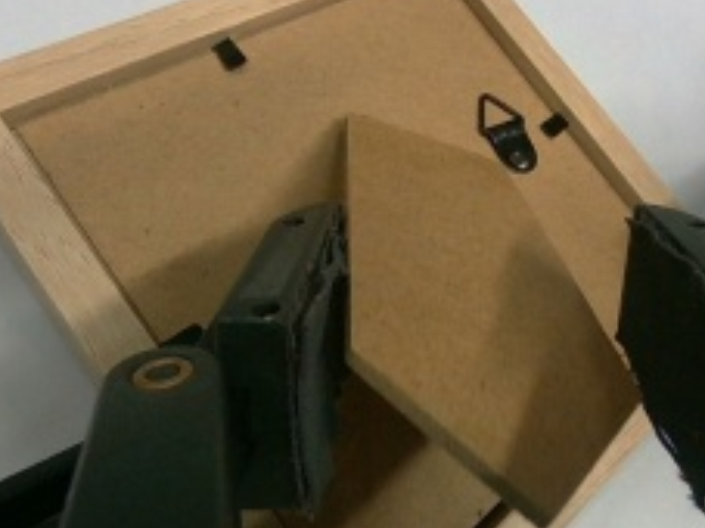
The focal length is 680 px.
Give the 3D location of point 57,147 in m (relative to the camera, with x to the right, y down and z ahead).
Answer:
(-0.049, -0.020, 0.118)

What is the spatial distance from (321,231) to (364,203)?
0.013 meters

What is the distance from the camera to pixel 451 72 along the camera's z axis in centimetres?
14.8

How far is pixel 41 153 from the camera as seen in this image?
0.117 m

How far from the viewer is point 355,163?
11.7cm

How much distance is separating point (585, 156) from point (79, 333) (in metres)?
0.110

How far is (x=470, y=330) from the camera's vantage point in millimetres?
83

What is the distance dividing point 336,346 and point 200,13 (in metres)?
0.079

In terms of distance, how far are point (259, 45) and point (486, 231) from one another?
6.5cm

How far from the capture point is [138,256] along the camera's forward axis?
0.115 metres

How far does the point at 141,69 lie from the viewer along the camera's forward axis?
126 millimetres

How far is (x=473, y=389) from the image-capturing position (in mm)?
75

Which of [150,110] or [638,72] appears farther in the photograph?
[638,72]

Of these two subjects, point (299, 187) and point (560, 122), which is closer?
point (299, 187)

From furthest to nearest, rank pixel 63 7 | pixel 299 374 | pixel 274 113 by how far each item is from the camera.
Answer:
1. pixel 63 7
2. pixel 274 113
3. pixel 299 374

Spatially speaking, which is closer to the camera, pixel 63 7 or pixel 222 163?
pixel 222 163

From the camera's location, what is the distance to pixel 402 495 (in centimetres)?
11.2

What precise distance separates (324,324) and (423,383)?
0.048 feet

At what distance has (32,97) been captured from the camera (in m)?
0.117

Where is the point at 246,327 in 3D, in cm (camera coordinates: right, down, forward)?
(-1.0, 0.6, 6.9)

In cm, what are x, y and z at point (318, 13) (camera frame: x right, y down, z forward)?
(-0.7, -5.4, 14.4)

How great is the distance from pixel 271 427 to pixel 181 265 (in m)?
0.052

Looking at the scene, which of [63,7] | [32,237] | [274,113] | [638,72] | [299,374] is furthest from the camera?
[638,72]
